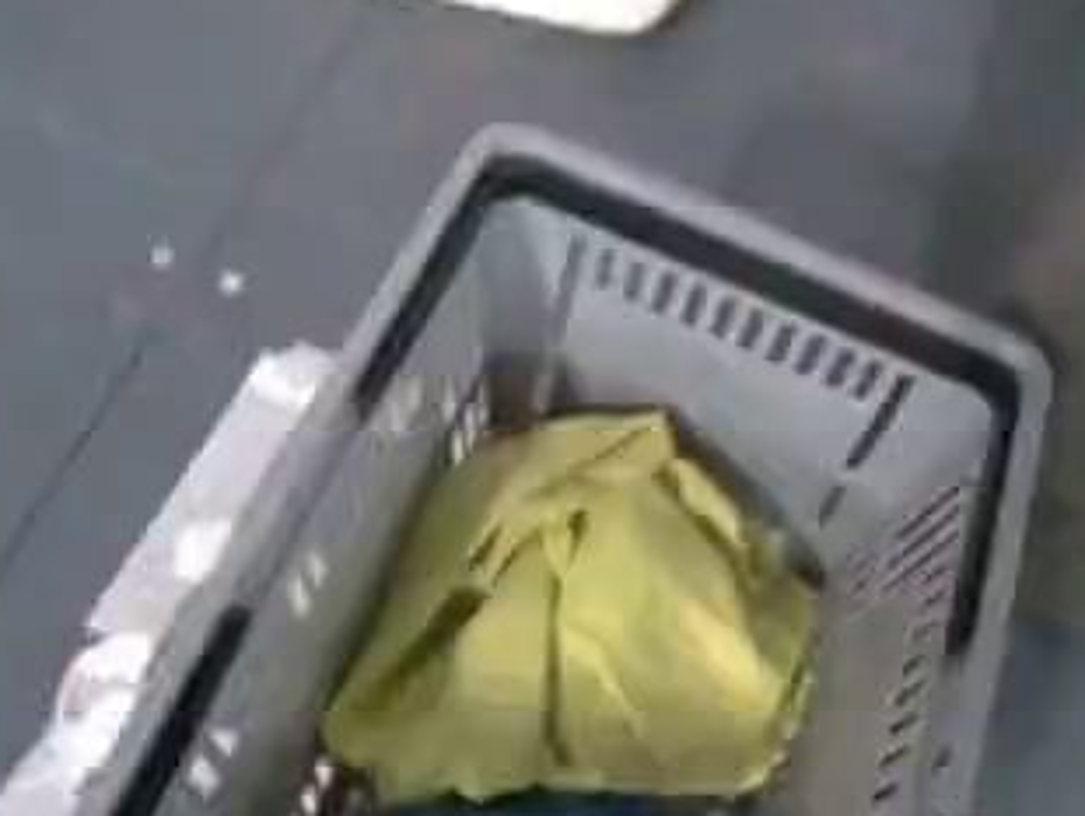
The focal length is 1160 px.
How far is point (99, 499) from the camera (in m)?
0.642
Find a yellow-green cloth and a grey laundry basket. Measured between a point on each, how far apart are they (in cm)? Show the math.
Yellow-green cloth: pixel (589, 635), depth ≈ 56.1 cm
Grey laundry basket: pixel (582, 292), depth ≈ 62.9 cm
Offset in the image plane ≈ 18.3 cm
Depth offset = 62.9 - 56.1 = 6.8 cm
Straight-line distance = √(offset in the image plane² + depth offset²) = √(18.3² + 6.8²) = 19.5 cm
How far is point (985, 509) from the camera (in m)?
0.546
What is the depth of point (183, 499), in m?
0.609
